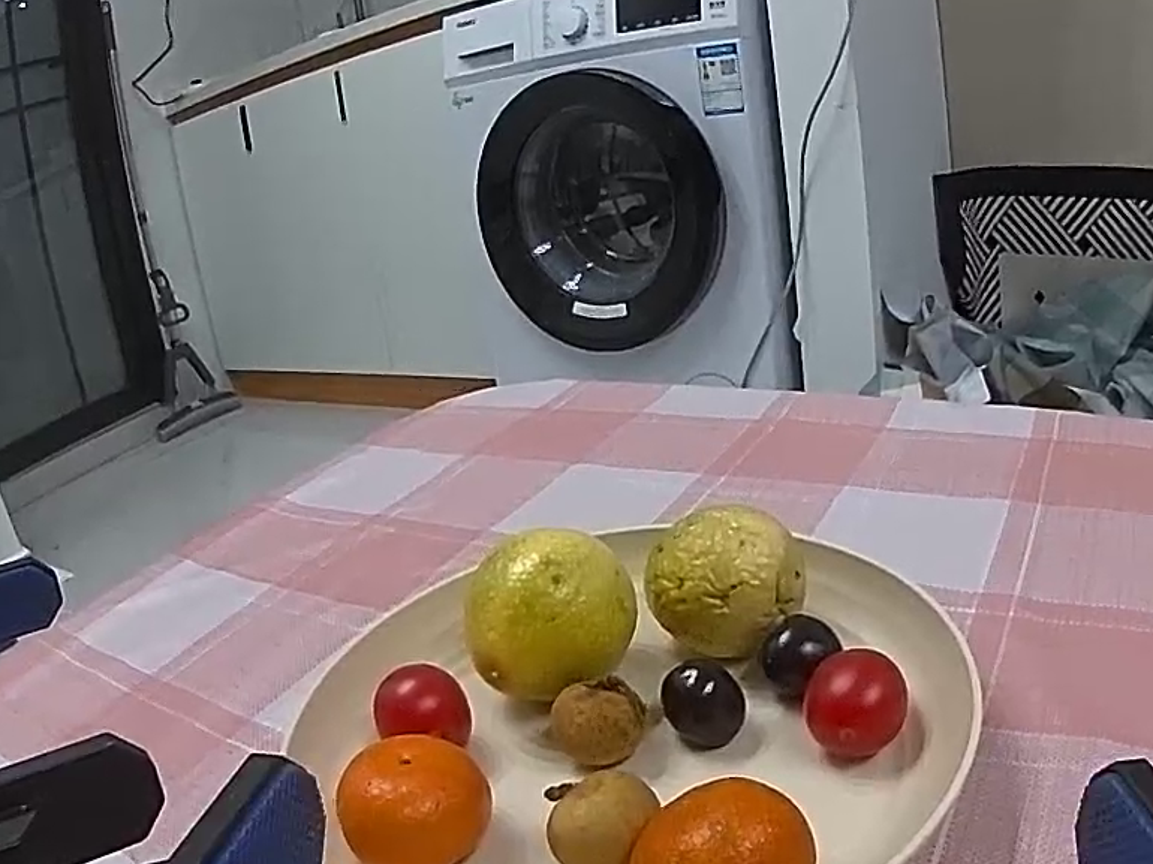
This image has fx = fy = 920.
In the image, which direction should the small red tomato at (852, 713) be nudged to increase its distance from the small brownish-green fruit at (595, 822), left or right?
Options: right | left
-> right
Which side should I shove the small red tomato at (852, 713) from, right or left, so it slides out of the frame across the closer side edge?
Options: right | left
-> left
